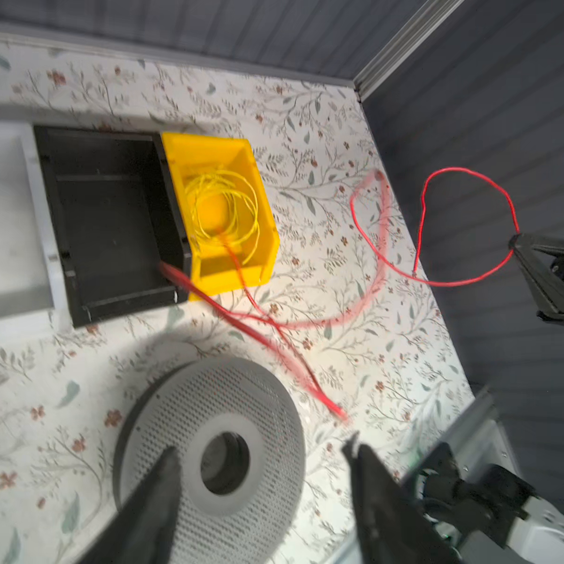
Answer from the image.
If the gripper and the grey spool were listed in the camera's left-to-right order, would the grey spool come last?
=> no
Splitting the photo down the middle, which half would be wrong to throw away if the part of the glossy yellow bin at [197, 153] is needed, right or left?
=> left
